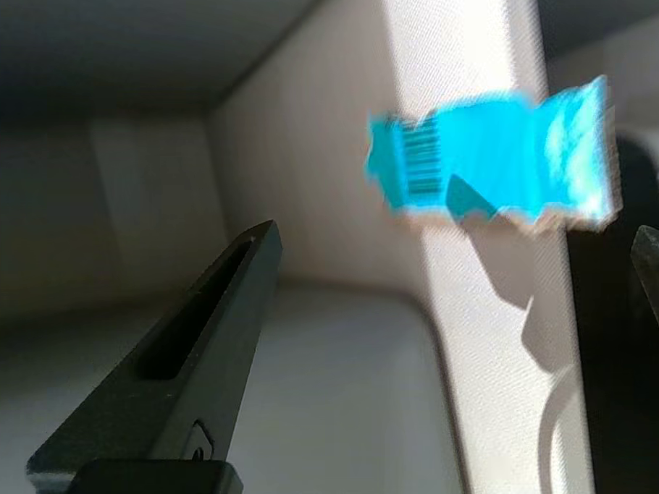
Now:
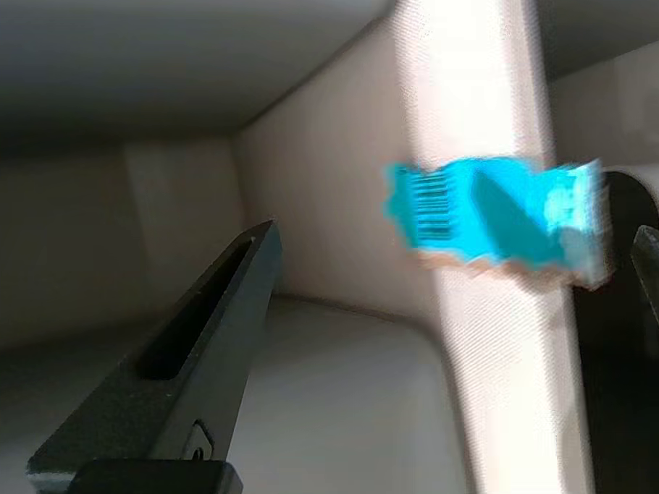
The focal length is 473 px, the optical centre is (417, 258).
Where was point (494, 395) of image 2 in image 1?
[486, 366]
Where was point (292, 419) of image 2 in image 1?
[262, 389]
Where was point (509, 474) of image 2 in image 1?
[502, 452]
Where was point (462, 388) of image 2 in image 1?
[450, 361]
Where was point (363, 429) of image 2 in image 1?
[343, 402]
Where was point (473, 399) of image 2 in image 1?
[462, 372]
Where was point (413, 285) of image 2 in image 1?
[397, 253]
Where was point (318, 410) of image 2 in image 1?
[291, 380]
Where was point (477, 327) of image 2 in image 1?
[467, 292]
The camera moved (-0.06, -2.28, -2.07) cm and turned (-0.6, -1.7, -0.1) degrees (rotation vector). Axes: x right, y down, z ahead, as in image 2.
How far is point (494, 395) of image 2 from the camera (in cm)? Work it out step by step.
In image 1: (486, 366)
Lens distortion: small
Without the rotation = (486, 366) rotated by (0.6, 1.7, 0.1) degrees = (500, 361)
Disparity in y = 361 - 395 = -34 px
Pixels from centre = 361 - 258 = 103 px
Depth = (focal length * move down - pixels from centre * move ahead) / disparity = (473 * (-2.28) - 103 * (-2.07)) / (-34) = (-1078.44 - (-213.21)) / (-34) = -865.23 / (-34) = 25.4 cm
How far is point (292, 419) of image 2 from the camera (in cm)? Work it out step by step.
In image 1: (262, 389)
Lens distortion: small
Without the rotation = (262, 389) rotated by (0.6, 1.7, 0.1) degrees = (278, 382)
Disparity in y = 382 - 419 = -37 px
Pixels from centre = 382 - 258 = 124 px
Depth = (focal length * move down - pixels from centre * move ahead) / disparity = (473 * (-2.28) - 124 * (-2.07)) / (-37) = (-1078.44 - (-256.68)) / (-37) = -821.76 / (-37) = 22.2 cm
